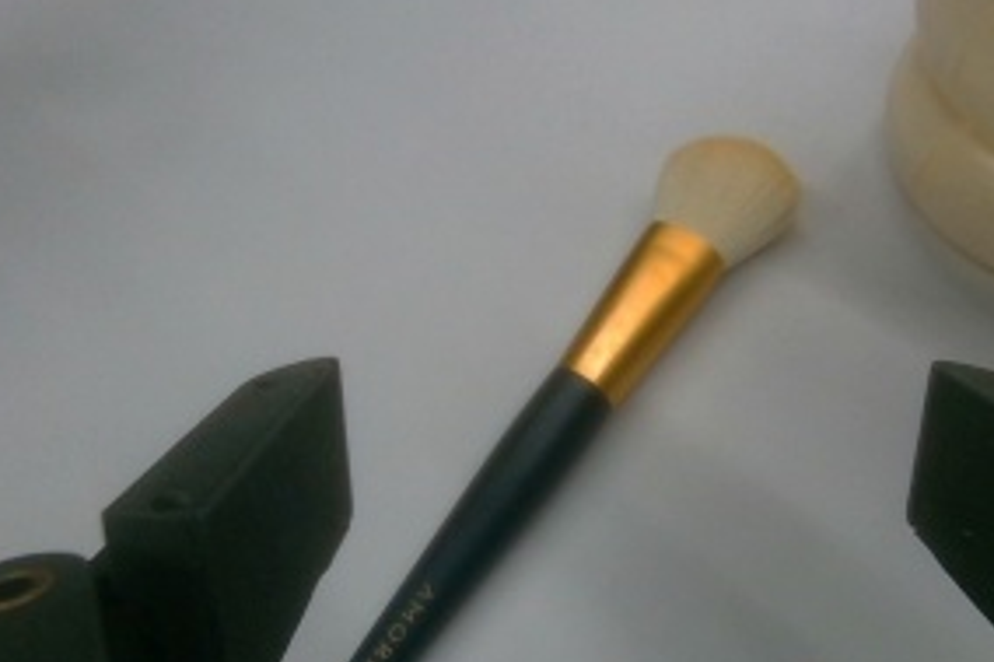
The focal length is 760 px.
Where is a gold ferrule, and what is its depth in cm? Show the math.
Pixel: (670, 271)
Opposite edges: (610, 285), (675, 333)
Apparent size = sqrt((675 - 610)**2 + (333 - 285)**2) = 81 px
Real size ~ 1.9 cm
Distance = focal length * real size / apparent size = 760 * 1.9 / 81 = 17.8 cm
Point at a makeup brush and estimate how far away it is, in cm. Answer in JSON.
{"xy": [726, 183], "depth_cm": 17.7}
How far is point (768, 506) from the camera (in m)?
0.161
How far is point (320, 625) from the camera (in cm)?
16.3
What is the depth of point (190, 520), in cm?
6.3
